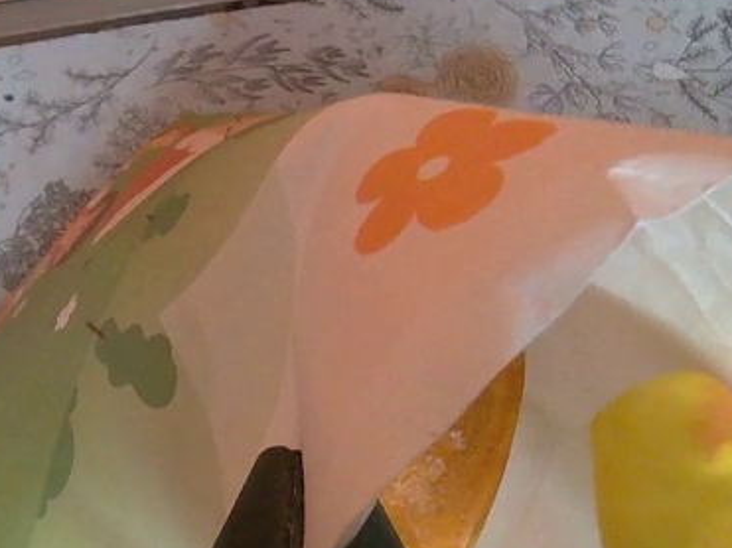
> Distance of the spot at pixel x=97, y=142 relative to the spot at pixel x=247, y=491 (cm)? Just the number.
32.5
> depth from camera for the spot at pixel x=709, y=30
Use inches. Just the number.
15.6
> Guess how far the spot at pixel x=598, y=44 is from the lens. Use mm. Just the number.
391
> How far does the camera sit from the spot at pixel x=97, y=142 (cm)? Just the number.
37.0
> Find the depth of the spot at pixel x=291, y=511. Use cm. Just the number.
7.6
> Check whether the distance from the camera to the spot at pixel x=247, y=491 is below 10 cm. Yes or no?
Yes
